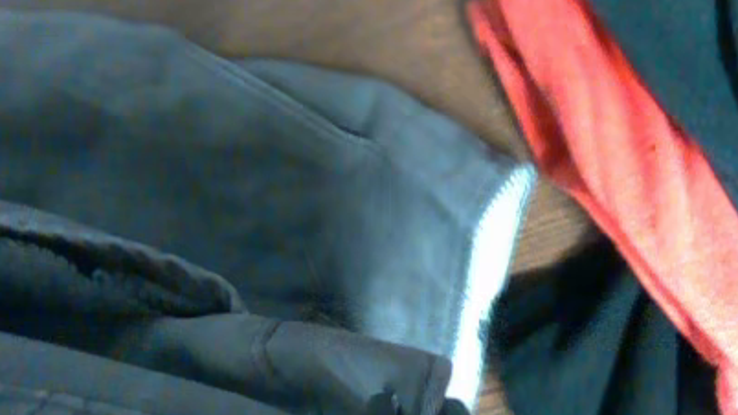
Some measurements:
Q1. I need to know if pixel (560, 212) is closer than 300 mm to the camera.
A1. yes

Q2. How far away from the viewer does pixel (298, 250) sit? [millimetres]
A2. The depth is 216 mm.

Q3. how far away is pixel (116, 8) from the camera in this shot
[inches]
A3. Looks like 9.5 in.

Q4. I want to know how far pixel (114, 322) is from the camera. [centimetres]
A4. Around 20.1 cm.

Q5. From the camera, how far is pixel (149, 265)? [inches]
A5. About 7.9 in from the camera.

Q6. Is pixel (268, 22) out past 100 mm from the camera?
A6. yes

